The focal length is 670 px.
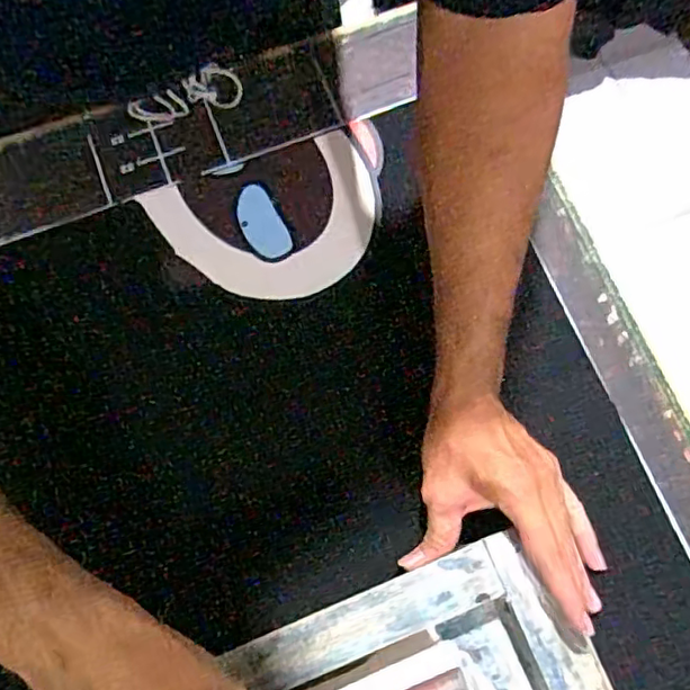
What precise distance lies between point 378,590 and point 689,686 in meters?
0.230

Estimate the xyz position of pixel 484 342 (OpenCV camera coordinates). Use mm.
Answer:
(90, -1, 422)

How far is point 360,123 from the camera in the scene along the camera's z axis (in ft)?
1.879

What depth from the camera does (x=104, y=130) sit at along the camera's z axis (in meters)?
0.573

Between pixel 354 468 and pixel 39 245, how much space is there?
310mm

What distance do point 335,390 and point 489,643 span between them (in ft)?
0.772

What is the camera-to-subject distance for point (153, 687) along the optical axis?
0.301 metres

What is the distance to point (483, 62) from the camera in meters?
0.370

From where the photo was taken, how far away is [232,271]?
53.8 centimetres

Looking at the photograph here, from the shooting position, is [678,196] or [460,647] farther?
[678,196]

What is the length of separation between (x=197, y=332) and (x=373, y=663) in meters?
0.299

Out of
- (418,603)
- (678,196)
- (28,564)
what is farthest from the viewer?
(678,196)

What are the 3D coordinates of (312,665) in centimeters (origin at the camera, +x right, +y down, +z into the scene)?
(-1.9, 19.8, 40.1)

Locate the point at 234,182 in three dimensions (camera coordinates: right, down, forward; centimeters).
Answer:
(-8.8, -13.1, 56.6)

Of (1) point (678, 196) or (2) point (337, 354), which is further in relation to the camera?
(1) point (678, 196)

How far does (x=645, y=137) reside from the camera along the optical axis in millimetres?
1662

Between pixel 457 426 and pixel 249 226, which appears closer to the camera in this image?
pixel 457 426

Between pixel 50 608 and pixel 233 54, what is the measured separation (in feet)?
1.492

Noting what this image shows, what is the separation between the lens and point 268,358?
1.892 ft

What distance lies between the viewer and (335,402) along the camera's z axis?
564 millimetres

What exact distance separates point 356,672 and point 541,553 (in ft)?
0.503

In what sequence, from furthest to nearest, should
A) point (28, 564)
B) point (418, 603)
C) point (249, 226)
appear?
point (249, 226), point (418, 603), point (28, 564)

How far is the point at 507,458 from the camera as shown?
411mm
